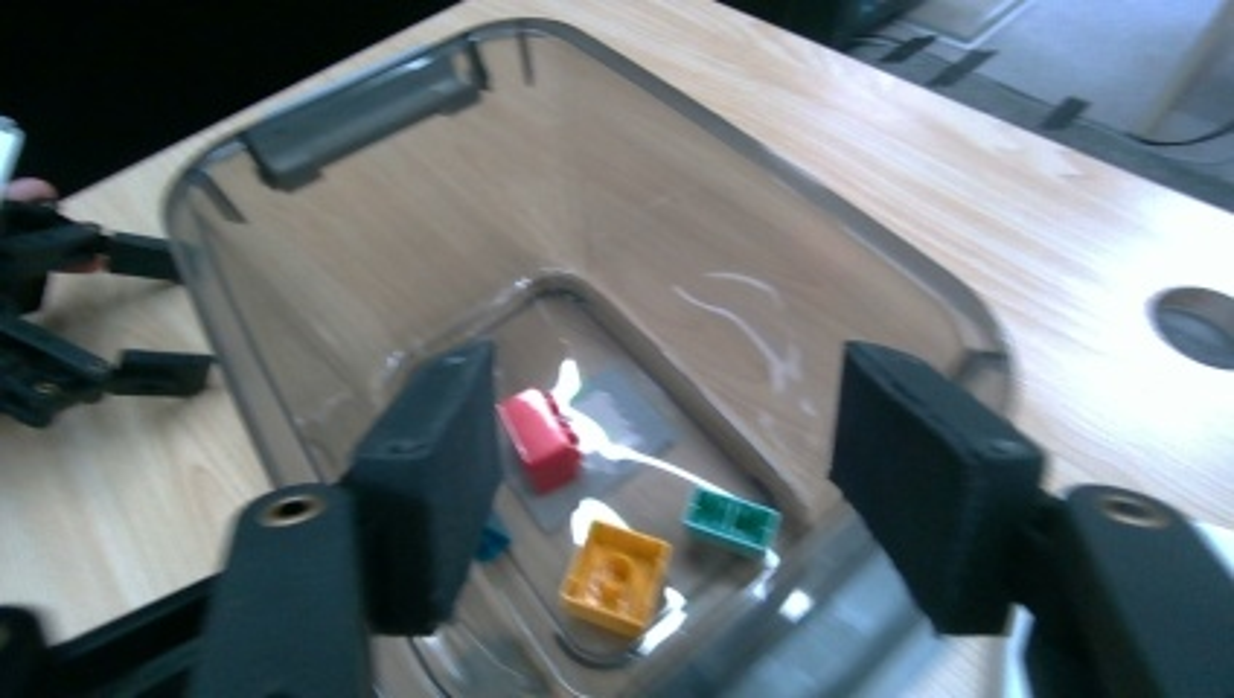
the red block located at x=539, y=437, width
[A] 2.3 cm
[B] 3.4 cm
A

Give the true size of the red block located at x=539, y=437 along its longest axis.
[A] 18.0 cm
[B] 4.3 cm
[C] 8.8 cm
B

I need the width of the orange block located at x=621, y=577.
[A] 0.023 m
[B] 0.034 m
B

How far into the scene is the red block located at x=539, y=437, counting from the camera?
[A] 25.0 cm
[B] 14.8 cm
A

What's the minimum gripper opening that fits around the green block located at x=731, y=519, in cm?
2.0 cm

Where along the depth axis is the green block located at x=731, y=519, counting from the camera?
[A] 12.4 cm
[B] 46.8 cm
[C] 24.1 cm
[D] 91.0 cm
C

